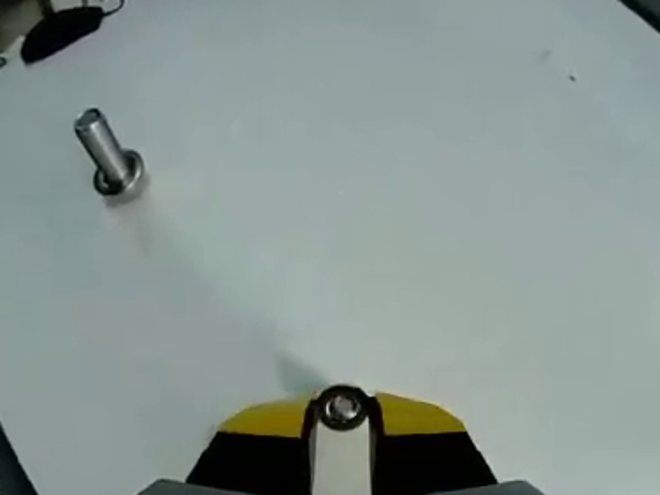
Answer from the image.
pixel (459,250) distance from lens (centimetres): 21.7
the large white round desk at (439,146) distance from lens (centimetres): 25.0
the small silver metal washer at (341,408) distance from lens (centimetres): 11.9
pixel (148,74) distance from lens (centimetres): 26.8
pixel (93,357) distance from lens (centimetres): 17.3
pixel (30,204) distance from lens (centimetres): 20.9
